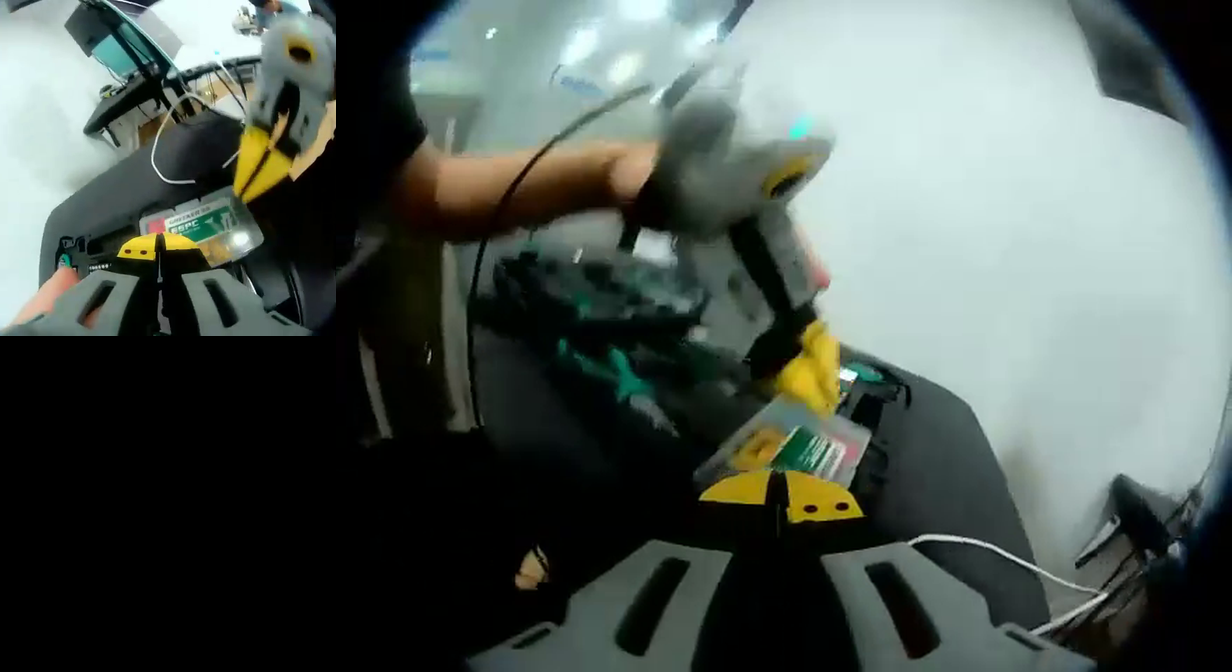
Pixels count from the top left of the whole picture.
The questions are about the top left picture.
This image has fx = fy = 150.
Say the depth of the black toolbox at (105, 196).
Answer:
Roughly 0.279m from the viewpoint.
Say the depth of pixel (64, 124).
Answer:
Roughly 0.746m from the viewpoint.
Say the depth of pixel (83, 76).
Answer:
Roughly 1.170m from the viewpoint.
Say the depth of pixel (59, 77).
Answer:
Roughly 0.788m from the viewpoint.
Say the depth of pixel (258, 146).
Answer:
Roughly 0.101m from the viewpoint.
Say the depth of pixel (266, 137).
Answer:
Roughly 0.102m from the viewpoint.
